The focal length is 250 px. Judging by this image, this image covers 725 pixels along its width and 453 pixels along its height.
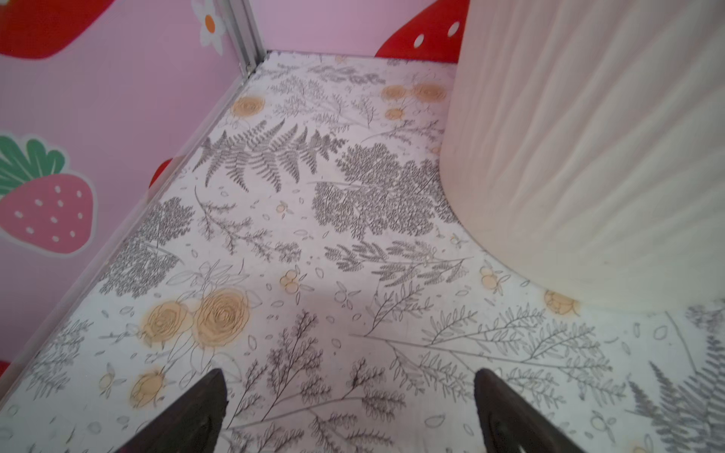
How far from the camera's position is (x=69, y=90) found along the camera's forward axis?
216 millimetres

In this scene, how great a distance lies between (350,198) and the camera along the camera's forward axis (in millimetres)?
227

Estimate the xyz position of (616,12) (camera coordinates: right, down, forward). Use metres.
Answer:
(0.081, -0.065, 0.078)

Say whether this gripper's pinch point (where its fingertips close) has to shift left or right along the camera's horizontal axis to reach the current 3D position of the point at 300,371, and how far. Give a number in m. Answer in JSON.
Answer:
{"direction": "left", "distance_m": 0.032}

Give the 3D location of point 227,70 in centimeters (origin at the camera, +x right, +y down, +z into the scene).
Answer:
(-18.7, -23.5, 38.1)

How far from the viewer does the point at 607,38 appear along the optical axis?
8.2cm

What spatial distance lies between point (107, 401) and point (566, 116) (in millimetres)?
283

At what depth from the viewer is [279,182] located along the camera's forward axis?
0.793 feet

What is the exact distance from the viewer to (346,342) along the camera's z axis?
0.166 meters

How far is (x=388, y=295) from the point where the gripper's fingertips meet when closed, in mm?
91

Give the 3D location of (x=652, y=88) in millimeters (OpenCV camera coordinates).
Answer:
(95, -44, 80)

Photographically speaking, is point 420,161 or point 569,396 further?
point 420,161

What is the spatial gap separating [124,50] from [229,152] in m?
0.130

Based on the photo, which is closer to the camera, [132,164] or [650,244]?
[650,244]

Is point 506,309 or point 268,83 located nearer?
point 506,309

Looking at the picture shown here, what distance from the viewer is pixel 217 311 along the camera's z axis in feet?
0.597

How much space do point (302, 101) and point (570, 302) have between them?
12.31 inches

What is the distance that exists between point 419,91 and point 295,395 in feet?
1.025

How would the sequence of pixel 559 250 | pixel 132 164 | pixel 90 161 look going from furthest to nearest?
pixel 132 164 > pixel 90 161 > pixel 559 250

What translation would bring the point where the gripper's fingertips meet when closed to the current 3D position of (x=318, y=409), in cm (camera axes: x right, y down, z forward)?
(-1.9, 4.3, 5.5)

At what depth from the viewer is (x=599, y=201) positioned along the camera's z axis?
112mm

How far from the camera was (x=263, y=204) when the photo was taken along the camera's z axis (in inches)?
9.03

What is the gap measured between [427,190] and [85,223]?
32.2cm

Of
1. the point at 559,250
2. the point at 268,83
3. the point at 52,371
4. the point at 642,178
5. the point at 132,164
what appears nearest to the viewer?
the point at 642,178

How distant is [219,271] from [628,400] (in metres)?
0.272

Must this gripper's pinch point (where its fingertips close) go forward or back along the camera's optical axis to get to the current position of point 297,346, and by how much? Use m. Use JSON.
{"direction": "forward", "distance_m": 0.073}

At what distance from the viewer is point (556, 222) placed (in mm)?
134
